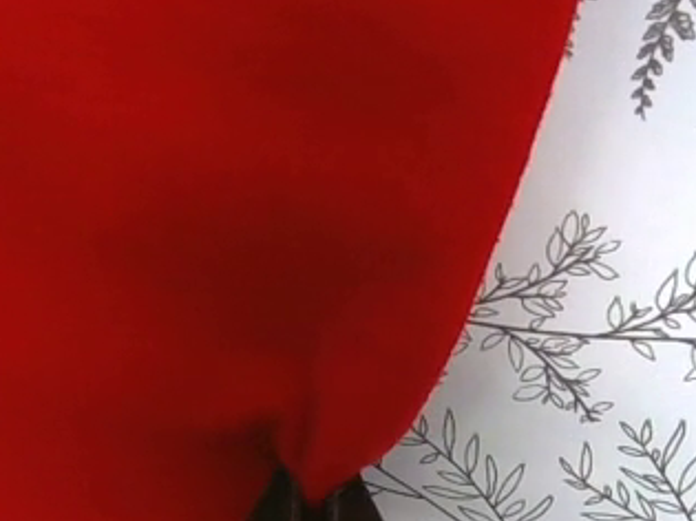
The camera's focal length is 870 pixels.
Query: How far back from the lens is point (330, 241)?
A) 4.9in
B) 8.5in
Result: A
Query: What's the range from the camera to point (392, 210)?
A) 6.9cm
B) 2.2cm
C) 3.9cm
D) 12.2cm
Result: D
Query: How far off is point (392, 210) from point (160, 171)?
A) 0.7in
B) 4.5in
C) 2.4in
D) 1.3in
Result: D
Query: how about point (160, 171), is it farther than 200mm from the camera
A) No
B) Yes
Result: A
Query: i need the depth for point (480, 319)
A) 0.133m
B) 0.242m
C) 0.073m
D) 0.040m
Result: A
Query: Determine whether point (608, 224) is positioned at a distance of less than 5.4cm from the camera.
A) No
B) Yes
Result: A
